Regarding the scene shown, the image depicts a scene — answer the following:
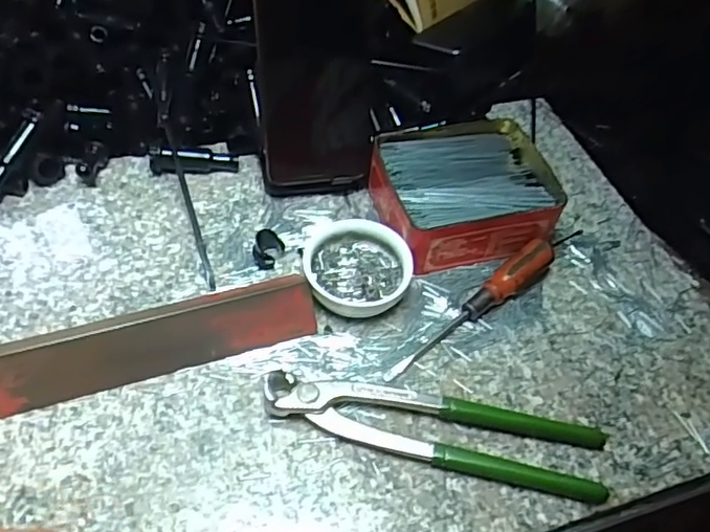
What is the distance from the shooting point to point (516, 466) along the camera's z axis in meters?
0.35

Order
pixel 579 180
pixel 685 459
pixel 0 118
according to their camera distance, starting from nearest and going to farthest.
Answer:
1. pixel 685 459
2. pixel 0 118
3. pixel 579 180

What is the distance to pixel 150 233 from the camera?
0.45 m

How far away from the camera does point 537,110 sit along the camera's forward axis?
1.903 feet

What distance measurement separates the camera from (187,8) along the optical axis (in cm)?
48.8

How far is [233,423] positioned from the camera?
1.180ft

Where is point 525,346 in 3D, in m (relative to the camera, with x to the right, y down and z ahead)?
(0.115, 0.054, 0.413)

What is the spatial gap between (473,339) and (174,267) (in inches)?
8.38

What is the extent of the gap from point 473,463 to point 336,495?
3.17 inches

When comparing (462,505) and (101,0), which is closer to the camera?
(462,505)

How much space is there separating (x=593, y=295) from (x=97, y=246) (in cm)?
35.9

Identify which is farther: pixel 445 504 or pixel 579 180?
pixel 579 180

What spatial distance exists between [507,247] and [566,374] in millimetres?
100

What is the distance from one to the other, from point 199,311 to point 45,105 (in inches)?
8.93

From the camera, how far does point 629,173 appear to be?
1.861 feet

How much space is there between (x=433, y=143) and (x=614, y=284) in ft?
0.56

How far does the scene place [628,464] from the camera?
0.37 meters

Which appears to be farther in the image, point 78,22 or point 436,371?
point 78,22

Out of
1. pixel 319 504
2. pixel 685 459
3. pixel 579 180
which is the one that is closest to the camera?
pixel 319 504

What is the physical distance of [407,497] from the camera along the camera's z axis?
342mm

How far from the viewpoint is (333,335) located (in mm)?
403

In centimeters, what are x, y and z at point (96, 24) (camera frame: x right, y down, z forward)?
(-20.5, -19.1, 48.4)

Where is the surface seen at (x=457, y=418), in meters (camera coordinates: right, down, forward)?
(0.062, 0.092, 0.369)
